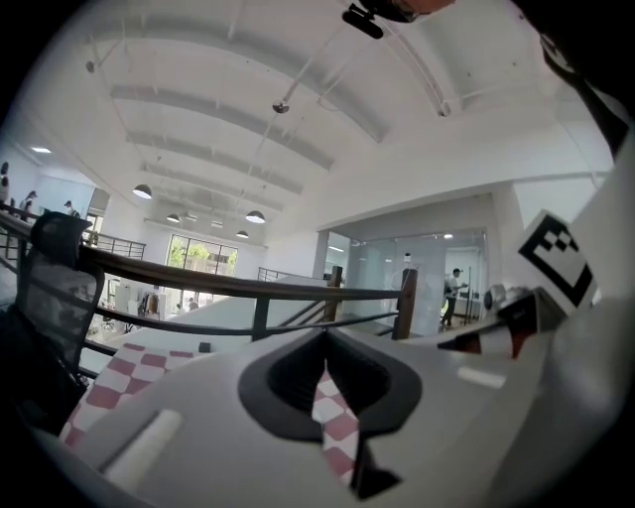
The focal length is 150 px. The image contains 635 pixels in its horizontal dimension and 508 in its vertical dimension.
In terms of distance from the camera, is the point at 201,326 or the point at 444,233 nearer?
the point at 201,326

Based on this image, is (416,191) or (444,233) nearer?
(416,191)

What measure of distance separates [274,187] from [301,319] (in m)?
3.500

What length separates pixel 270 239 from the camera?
5.549m

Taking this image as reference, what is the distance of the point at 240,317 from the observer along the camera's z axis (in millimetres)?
1647

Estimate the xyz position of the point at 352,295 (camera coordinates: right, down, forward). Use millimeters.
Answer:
(213, 267, 945)

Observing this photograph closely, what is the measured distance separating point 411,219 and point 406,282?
84.65 inches

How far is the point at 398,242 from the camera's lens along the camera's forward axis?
12.319 feet

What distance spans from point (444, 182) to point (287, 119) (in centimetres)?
264.6

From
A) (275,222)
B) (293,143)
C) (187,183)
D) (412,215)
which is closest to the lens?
(293,143)

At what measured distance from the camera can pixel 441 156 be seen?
1330 millimetres

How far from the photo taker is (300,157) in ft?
9.624

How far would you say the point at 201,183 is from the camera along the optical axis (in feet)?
11.197

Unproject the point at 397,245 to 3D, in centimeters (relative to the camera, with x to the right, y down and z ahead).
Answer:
(207.8, -23.6, 376.7)

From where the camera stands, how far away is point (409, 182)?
1.691 meters

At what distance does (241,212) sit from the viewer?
4.949m

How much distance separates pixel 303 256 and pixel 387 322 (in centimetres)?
276.2

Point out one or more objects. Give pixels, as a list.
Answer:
- cloth (109, 382)
